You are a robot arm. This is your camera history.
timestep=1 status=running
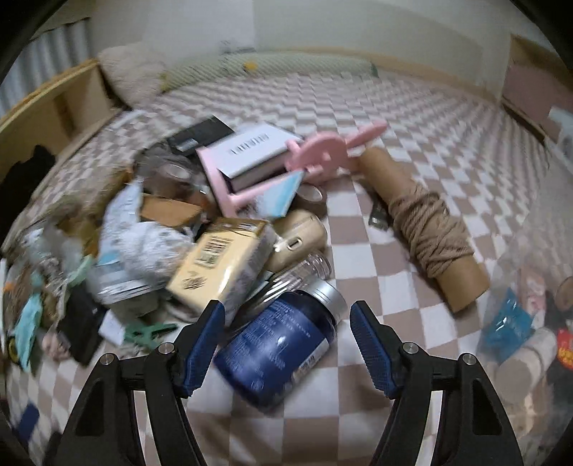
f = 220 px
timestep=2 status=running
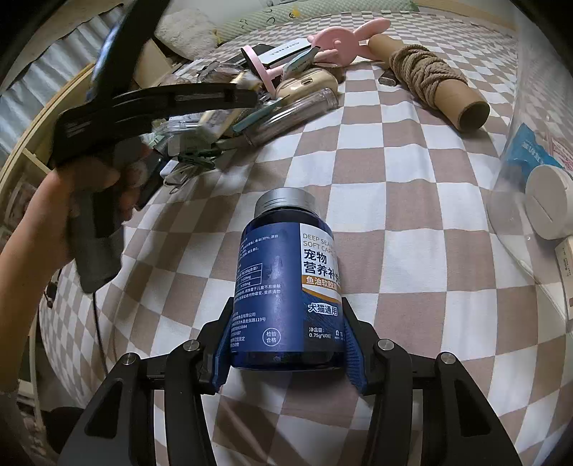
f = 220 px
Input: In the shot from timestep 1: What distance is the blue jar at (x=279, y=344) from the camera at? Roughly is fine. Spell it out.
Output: eleven centimetres
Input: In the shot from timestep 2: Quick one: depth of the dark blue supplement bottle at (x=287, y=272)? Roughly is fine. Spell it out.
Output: nine centimetres
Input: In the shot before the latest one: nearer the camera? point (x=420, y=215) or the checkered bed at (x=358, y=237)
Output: point (x=420, y=215)
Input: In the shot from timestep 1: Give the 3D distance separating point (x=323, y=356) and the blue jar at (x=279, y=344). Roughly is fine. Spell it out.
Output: five centimetres
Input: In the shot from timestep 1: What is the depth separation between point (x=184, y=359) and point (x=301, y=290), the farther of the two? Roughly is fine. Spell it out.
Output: eight centimetres
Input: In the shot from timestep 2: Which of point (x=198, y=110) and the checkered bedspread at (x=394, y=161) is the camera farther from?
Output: the checkered bedspread at (x=394, y=161)
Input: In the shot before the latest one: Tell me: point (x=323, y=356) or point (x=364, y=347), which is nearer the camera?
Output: point (x=364, y=347)
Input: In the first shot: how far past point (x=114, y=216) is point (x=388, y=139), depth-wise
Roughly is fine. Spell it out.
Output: fourteen centimetres
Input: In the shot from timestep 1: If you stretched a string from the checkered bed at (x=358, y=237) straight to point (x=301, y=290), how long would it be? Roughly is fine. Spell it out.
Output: ten centimetres
